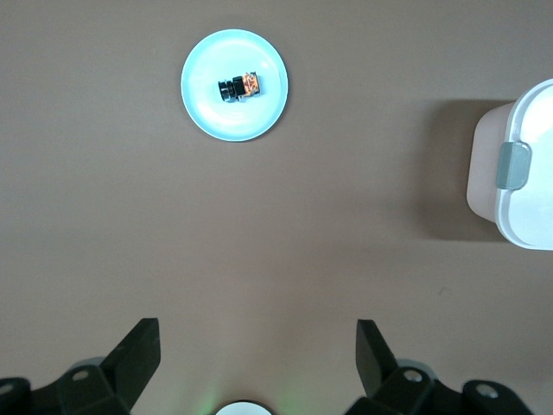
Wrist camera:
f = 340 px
distant one of pixel (352, 376), pixel (224, 76): pixel (352, 376)
spatial distance pixel (289, 130) to pixel (224, 76): 6 inches
pixel (47, 300) to pixel (529, 130) depth separation: 9 inches
camera depth of pixel (128, 166): 24 inches
distance camera to pixel (351, 268): 26 inches
